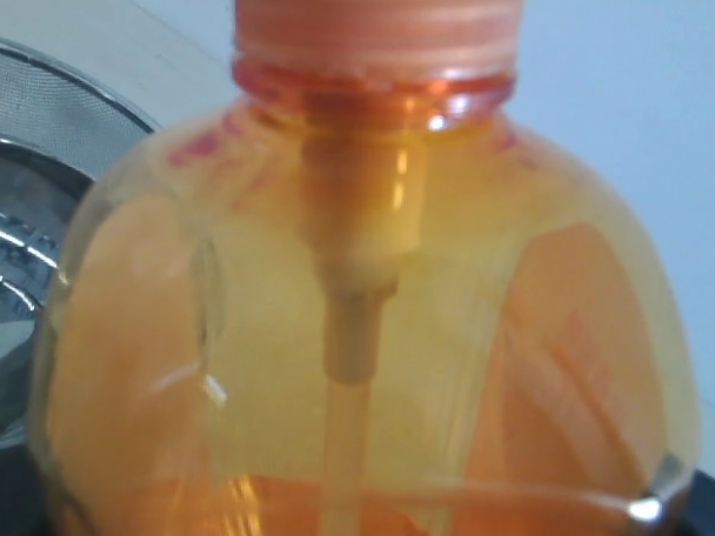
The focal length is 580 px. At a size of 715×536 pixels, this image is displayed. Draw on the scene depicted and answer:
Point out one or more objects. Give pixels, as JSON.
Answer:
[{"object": "bottle", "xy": [360, 340]}]

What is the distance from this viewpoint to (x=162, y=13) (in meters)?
0.526

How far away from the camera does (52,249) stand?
0.719 feet

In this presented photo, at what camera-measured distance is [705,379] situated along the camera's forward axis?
50.8cm

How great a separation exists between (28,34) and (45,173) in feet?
0.834

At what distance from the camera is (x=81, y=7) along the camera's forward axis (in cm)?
46.8

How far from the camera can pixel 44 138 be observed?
278mm

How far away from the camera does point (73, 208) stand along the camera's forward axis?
0.738ft

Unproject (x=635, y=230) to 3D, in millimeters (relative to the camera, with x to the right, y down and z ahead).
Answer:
(222, -30, 464)

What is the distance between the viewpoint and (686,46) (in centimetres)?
39.1

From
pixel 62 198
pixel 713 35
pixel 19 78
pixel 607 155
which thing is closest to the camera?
pixel 62 198

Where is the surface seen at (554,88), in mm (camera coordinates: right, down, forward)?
(149, -136, 435)

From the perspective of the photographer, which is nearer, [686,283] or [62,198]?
[62,198]

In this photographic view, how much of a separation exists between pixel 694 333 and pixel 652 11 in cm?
26.4

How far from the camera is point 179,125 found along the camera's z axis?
1.358 ft

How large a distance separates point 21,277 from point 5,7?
30.6cm

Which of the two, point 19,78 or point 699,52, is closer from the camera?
point 19,78

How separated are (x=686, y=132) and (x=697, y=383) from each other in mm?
228
